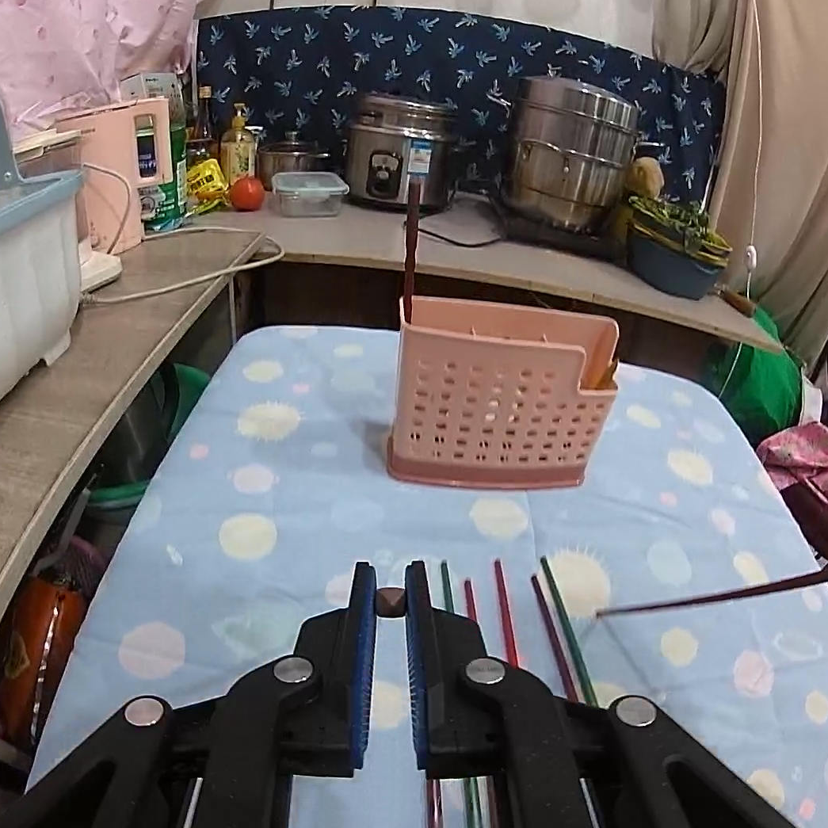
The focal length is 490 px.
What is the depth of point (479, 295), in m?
0.861
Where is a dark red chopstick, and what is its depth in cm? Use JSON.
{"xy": [718, 597], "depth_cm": 34.3}
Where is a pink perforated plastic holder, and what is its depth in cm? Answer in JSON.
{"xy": [500, 418], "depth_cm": 38.3}
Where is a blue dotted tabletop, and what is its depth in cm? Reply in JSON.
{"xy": [310, 505], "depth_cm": 39.8}
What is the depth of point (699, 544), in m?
0.387
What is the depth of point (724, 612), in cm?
33.1
